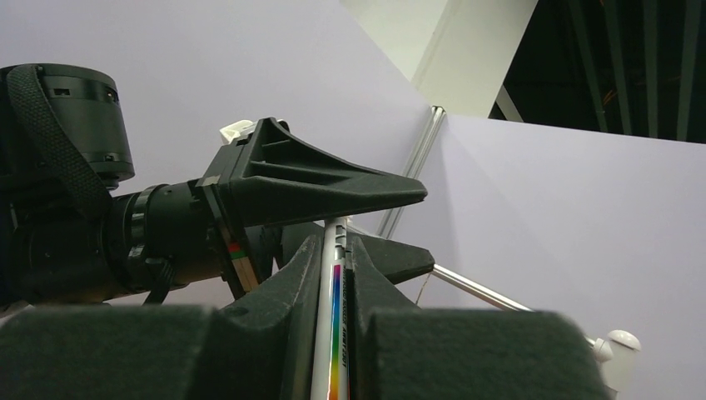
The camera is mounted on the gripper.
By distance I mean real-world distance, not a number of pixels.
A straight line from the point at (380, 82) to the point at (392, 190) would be 73.4 cm long.
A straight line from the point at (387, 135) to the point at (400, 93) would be 10.9 cm long.
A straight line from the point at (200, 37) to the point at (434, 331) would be 63.0 cm long.
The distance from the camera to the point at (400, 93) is 89.1 cm.
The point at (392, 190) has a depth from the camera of 15.4 cm.
